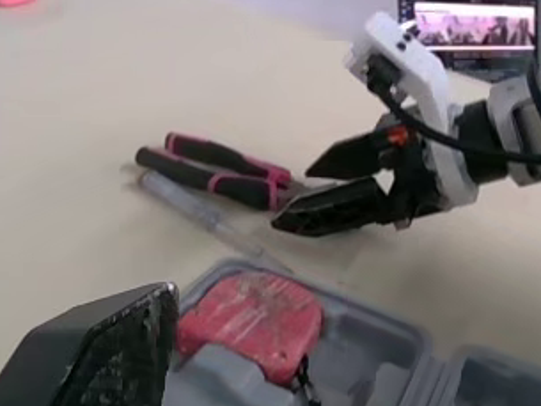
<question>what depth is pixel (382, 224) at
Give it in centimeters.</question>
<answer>~40.6 cm</answer>
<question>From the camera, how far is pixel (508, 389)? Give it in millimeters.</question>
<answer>~296 mm</answer>
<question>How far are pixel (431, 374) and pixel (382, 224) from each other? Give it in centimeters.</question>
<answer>~13.0 cm</answer>
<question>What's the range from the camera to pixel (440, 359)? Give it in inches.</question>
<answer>~12.9 in</answer>
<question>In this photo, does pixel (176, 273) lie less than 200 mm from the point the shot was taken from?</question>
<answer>no</answer>
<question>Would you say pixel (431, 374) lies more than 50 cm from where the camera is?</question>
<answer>no</answer>
